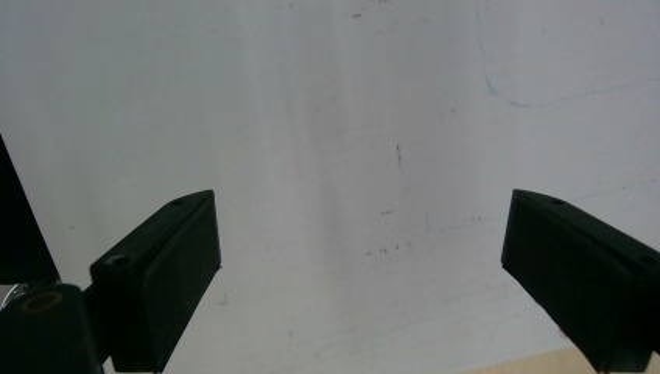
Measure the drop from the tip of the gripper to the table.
109 millimeters
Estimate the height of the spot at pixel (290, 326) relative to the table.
0 millimeters
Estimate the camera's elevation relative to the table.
216 millimeters
